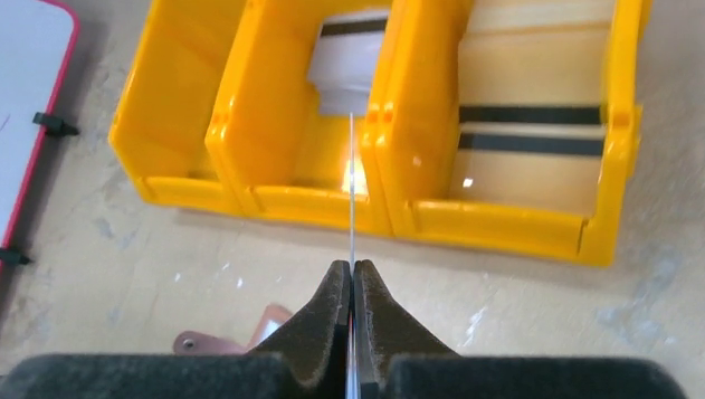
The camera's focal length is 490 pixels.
The photo places the surface at (75, 316) at a depth of 0.469 metres.
Seen from the camera, the surface at (383, 326) lies at a depth of 0.091 metres.
In camera coordinates, the surface at (312, 62) has a depth of 0.382 metres.
